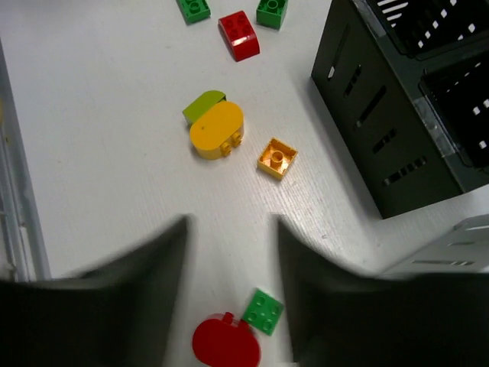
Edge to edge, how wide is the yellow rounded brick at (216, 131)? Around 6.4 cm
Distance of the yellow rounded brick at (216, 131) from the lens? Around 31.5 cm
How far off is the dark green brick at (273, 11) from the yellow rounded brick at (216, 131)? Around 17.9 cm
